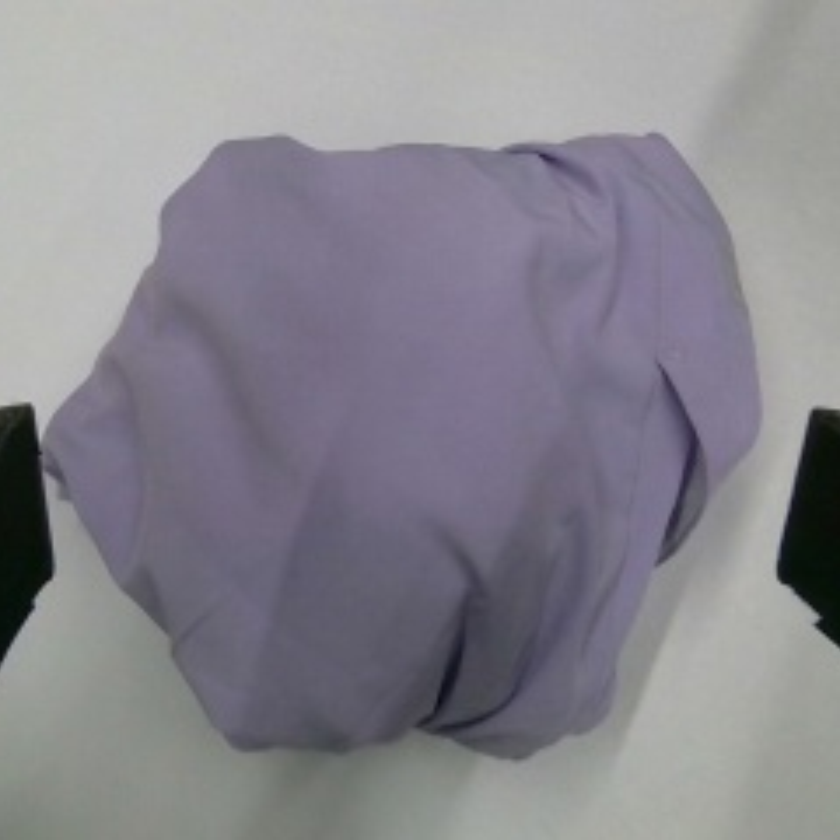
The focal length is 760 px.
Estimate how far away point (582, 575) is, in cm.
15.3
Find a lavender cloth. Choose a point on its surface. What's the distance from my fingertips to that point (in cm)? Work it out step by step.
Where the fingertips would meet: pixel (422, 470), depth ≈ 11.4 cm
Lavender cloth: pixel (404, 428), depth ≈ 14.2 cm
Forward = object depth - fingertip depth = 14.2 - 11.4 = 2.8 cm
Right of the fingertips ≈ -0.1 cm
Down from the fingertips ≈ -0.6 cm
Straight-line distance = sqrt(forward^2 + right^2 + down^2) = sqrt(2.8^2 + (-0.1)^2 + (-0.6)^2) = 2.9 cm
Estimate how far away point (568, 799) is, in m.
0.18
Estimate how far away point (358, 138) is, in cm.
25.4
